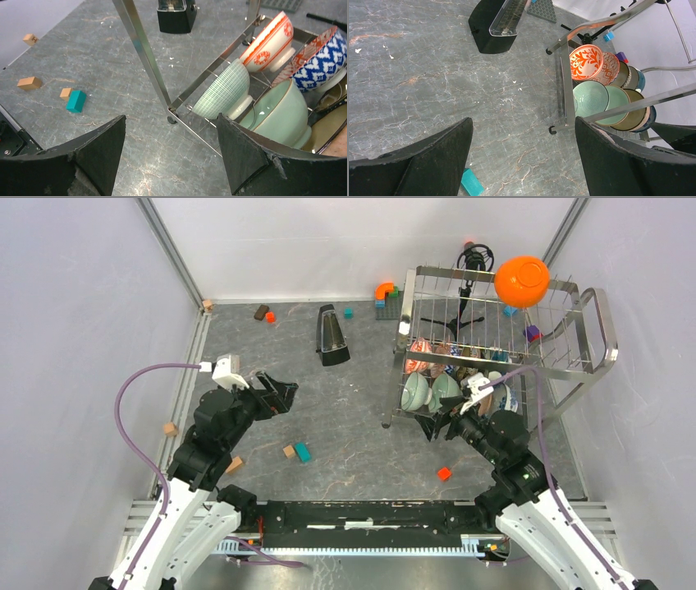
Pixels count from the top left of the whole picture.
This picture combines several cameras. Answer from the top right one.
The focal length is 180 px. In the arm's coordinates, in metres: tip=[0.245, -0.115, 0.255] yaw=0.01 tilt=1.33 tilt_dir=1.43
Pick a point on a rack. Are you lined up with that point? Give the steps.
Rack: pixel (566, 93)
Where the gripper would land if it went straight down: (458, 151)
Error right in the picture ≈ 0.250 m
Error up in the picture ≈ 0.161 m
Picture right, in the arm's axes = (cos(yaw), sin(yaw)) = (cos(0.01), sin(0.01)) = (1.000, 0.010)
Picture up, in the arm's axes = (-sin(yaw), cos(yaw)) = (-0.010, 1.000)
Move = error right × picture right + error up × picture up = 0.250 × (1.000, 0.010) + 0.161 × (-0.010, 1.000) = (0.248, 0.164) m
Target = tip + move = (0.245, -0.115) + (0.248, 0.164) = (0.493, 0.049) m
Distance to move = √(0.248² + 0.164²) = 0.297 m
Lined up (within 0.02 m)? 0.297 ≥ 0.02, so no
